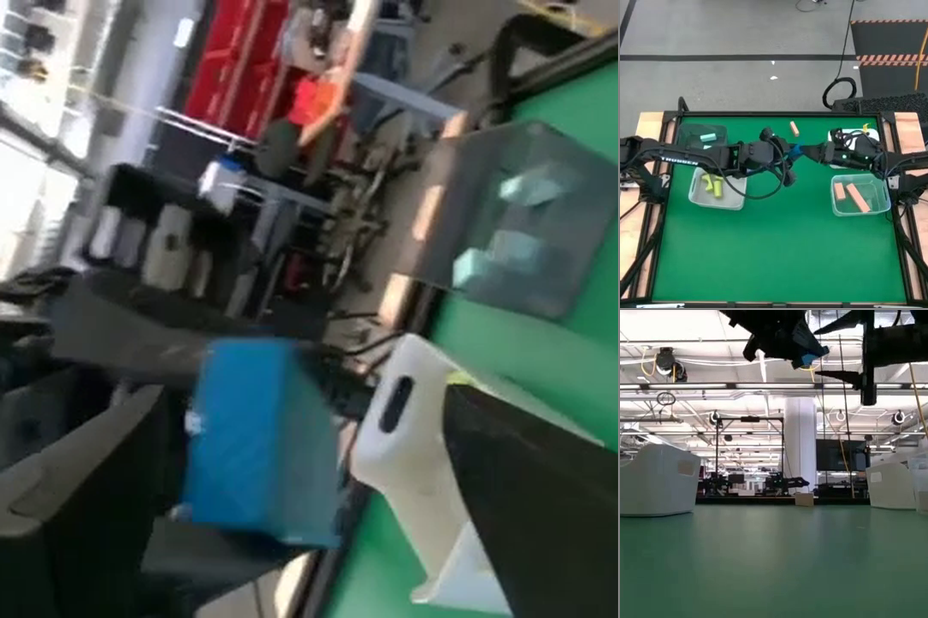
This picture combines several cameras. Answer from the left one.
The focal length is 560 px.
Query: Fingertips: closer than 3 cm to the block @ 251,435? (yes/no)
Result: yes
